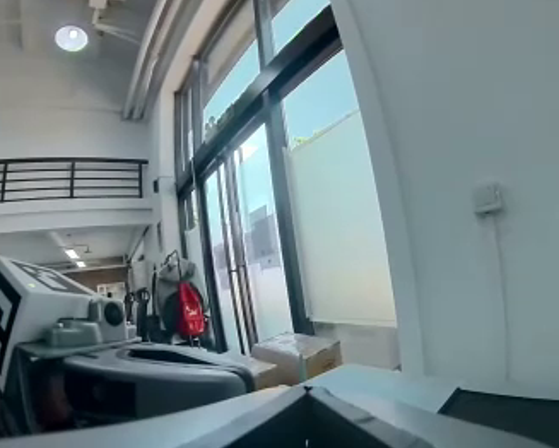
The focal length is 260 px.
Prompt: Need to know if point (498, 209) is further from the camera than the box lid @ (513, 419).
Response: Yes

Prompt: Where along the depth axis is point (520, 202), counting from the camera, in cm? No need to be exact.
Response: 57 cm

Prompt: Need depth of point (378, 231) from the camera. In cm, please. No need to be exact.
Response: 136 cm

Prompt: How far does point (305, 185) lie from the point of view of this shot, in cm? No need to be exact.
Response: 186 cm

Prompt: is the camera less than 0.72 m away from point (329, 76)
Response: No

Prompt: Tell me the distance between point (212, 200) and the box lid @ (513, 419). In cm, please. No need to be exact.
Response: 318 cm

